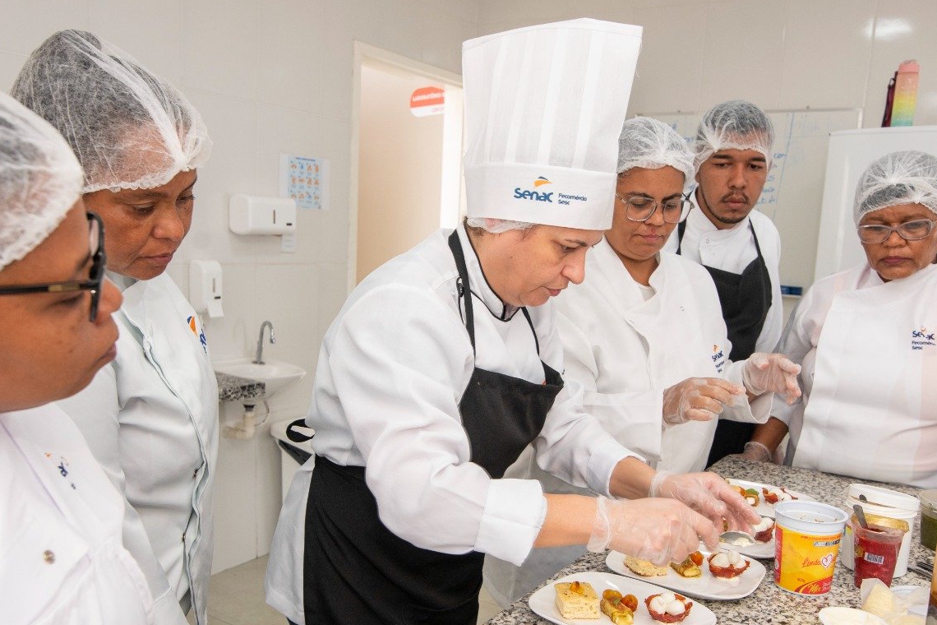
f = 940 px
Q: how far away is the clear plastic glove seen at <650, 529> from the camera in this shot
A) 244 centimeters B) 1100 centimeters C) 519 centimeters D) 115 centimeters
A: D) 115 centimeters
